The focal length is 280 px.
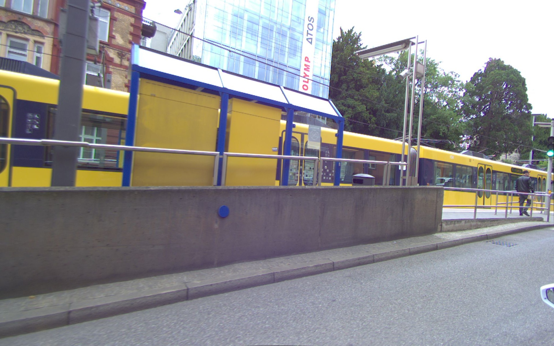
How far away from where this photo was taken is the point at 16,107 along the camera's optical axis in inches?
207

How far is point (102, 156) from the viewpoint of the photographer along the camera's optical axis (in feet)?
19.7

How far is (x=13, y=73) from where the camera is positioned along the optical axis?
5.26 m

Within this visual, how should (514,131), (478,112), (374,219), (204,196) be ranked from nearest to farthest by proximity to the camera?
1. (204,196)
2. (374,219)
3. (514,131)
4. (478,112)

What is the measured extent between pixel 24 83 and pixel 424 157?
12.6m

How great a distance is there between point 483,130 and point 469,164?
44873 mm

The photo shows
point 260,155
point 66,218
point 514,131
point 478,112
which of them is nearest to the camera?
point 66,218

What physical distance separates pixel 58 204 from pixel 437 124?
194ft

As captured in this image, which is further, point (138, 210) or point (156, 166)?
point (156, 166)

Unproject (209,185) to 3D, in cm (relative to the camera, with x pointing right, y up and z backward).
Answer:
(-108, -15, -438)

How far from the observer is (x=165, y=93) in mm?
3933

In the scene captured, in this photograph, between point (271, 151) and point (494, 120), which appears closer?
point (271, 151)

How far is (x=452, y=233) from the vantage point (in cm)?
664

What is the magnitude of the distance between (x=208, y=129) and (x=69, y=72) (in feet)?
5.73

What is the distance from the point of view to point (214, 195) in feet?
13.1

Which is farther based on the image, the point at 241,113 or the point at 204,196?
the point at 241,113

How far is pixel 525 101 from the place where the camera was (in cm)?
4564

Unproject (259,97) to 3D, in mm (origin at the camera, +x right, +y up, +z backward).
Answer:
(-317, 1226, -4686)

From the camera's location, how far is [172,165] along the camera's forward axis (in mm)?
4054

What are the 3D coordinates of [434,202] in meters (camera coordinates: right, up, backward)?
(3.71, -0.62, -6.78)

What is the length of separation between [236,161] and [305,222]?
1523 millimetres

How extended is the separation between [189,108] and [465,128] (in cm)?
6108

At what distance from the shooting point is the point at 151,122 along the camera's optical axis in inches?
152
